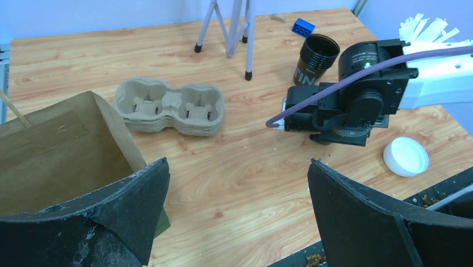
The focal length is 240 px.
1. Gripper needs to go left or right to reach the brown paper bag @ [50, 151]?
left
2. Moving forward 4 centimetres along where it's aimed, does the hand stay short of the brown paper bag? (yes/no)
yes
